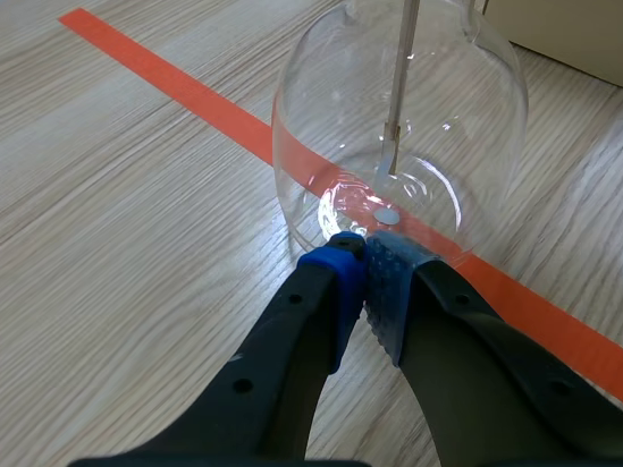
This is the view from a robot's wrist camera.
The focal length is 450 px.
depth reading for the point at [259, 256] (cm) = 20
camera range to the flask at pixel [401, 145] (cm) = 14
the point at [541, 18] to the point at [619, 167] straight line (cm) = 10
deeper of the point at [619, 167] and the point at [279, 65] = point at [279, 65]
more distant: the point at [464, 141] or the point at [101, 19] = point at [101, 19]
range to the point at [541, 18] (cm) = 25
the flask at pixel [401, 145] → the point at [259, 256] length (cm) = 9
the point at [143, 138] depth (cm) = 25
